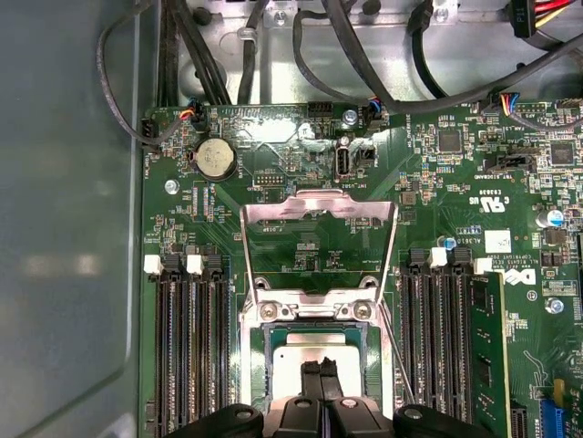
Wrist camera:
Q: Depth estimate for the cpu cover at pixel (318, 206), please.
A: 0.138 m
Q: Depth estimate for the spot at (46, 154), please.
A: 0.124 m
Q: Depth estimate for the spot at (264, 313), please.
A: 0.177 m
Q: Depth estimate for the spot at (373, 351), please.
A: 0.179 m
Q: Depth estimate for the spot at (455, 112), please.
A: 0.190 m
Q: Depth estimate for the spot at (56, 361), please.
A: 0.126 m
